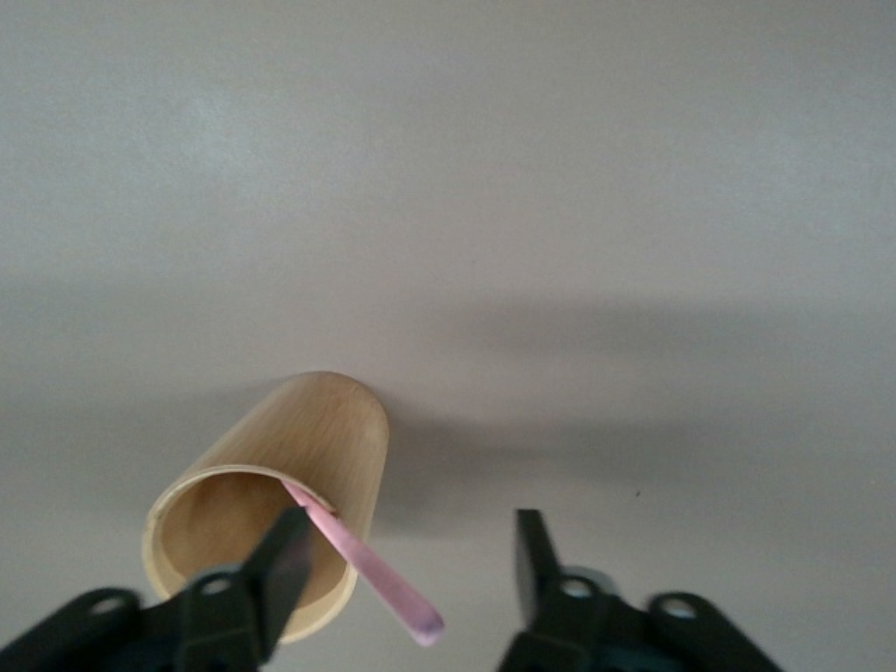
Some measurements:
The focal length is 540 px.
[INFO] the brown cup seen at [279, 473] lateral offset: Left 5cm
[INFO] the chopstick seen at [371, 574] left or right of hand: Left
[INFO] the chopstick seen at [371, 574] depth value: 16cm
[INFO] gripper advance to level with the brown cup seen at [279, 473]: 4cm
